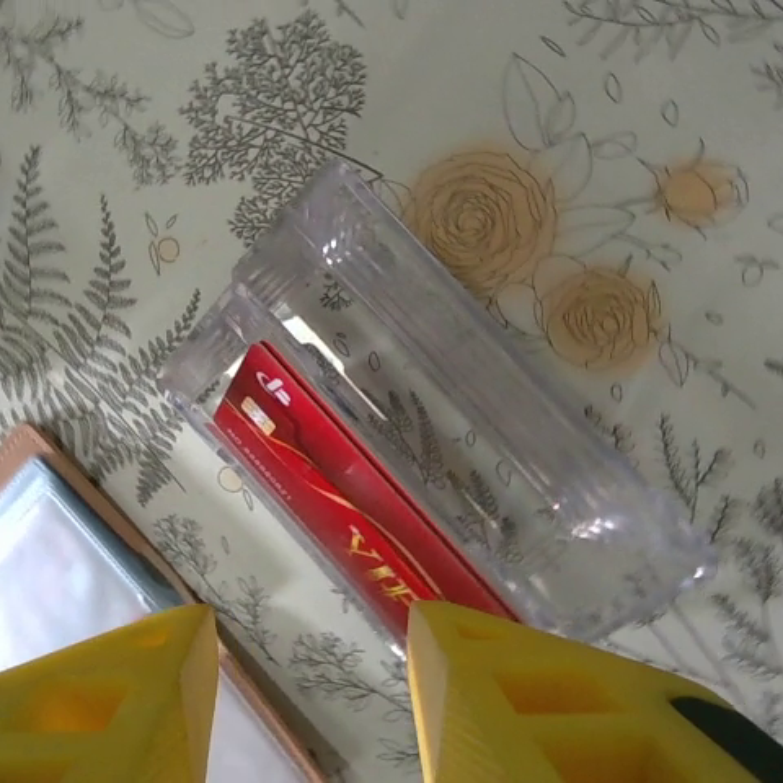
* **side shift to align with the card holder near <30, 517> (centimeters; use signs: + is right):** -9
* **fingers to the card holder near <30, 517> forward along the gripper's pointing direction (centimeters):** 10
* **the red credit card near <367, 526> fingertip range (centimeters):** 6
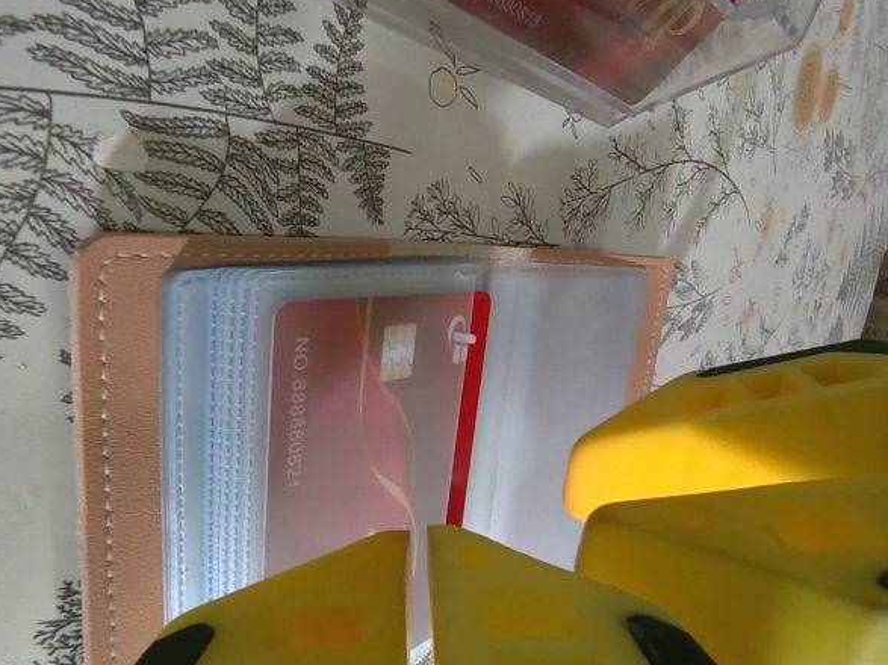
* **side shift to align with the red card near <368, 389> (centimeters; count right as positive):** -1
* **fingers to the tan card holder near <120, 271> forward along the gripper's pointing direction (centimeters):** 1
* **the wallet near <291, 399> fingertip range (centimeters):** 3
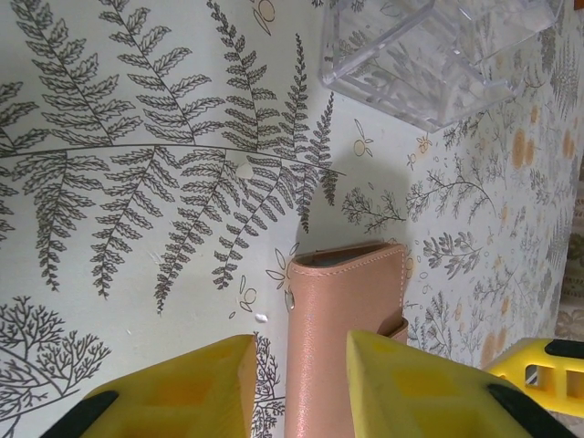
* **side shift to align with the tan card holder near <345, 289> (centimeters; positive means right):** 2
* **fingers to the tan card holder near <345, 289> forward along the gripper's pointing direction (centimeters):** 5
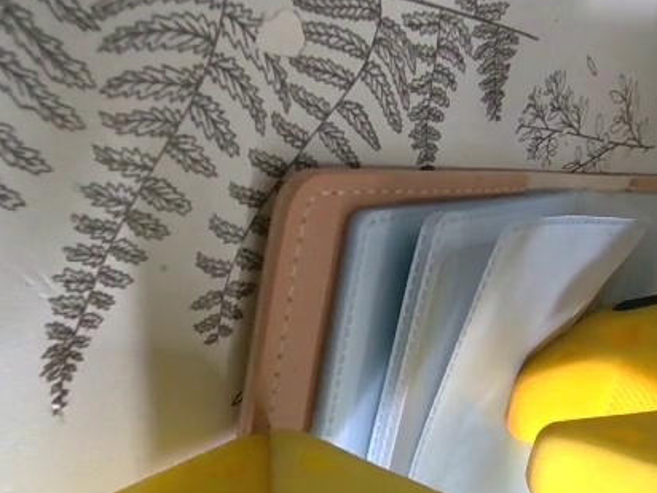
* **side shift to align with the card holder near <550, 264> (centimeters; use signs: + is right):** 6
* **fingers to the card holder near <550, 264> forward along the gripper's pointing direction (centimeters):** 4
